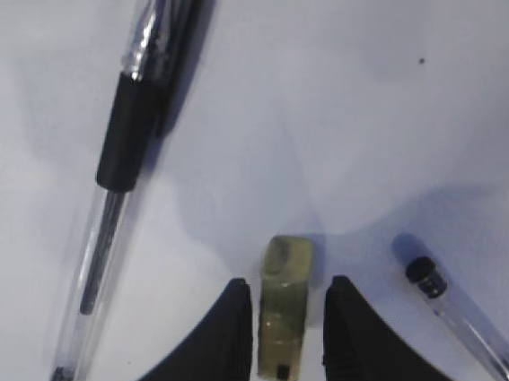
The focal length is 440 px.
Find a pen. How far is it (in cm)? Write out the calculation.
Position in the image: (453, 307)
Edge pixels: (477, 358), (502, 336)
Span in the image = √((502 − 477)² + (358 − 336)²) = 33 px
Real span ≈ 1.0 cm
Distance = focal length × real span ÷ span in the image = 440 × 1.0 ÷ 33 = 13.3 cm
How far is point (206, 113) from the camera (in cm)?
11.3
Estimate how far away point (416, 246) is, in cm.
12.2
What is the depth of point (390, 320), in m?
0.132
